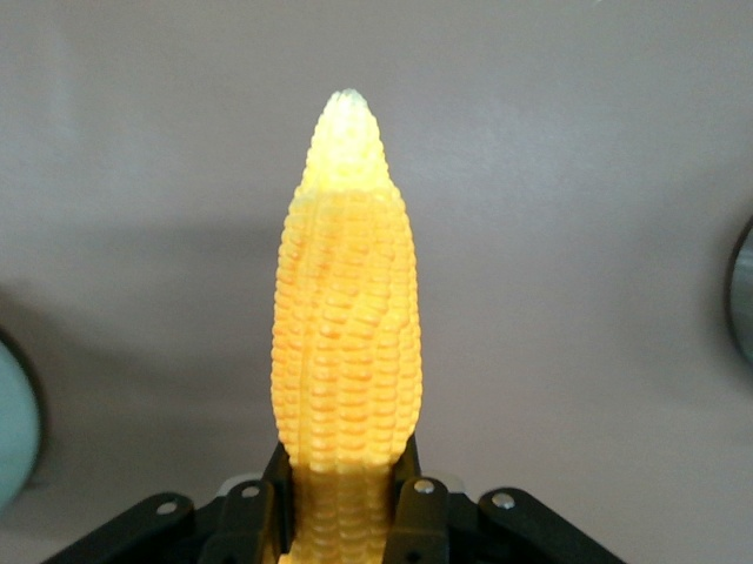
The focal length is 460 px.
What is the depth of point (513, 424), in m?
0.435
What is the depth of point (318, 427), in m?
0.124
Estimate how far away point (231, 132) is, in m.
0.388
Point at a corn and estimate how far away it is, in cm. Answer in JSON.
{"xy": [346, 343], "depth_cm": 12.0}
